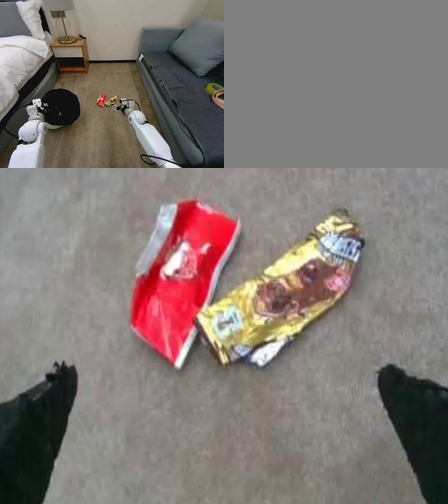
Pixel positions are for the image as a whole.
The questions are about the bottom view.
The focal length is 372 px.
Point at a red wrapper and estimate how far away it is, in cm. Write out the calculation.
Location: (179, 280)
Opposite edges: (139, 264), (211, 295)
Apparent size = √((211 − 139)² + (295 − 264)²) = 78 px
Real size ≈ 8.4 cm
Distance = focal length × real size ÷ apparent size = 372 × 8.4 ÷ 78 = 40.1 cm
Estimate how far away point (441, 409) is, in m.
0.093
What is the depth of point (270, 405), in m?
0.355
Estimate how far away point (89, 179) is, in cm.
60.3
